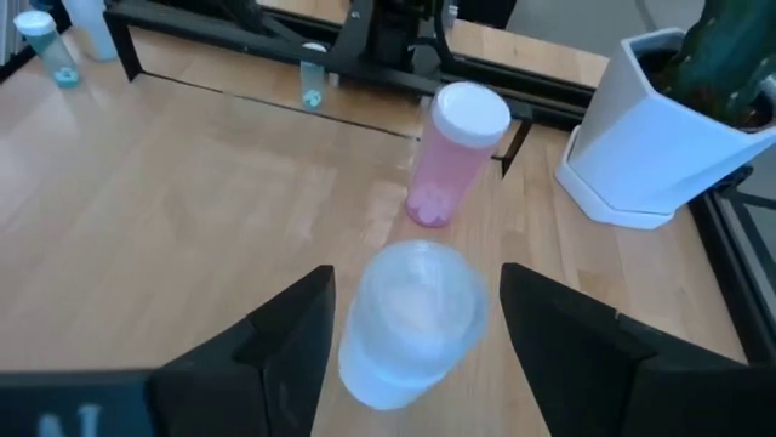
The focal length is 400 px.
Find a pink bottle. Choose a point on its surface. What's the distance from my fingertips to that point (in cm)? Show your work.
Where the fingertips would meet: at (425, 284), depth ~ 10.9 cm
Pink bottle: at (467, 121), depth ~ 13.0 cm
Forward = object depth - fingertip depth = 13.0 - 10.9 = 2.1 cm
Right of the fingertips ~ 1.6 cm
Down from the fingertips ~ -5.0 cm
Straight-line distance = sqrt(forward**2 + right**2 + down**2) = sqrt(2.1**2 + 1.6**2 + (-5.0)**2) = 5.7 cm
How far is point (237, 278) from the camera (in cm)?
30.2
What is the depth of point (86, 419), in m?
0.04
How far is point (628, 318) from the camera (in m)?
0.07
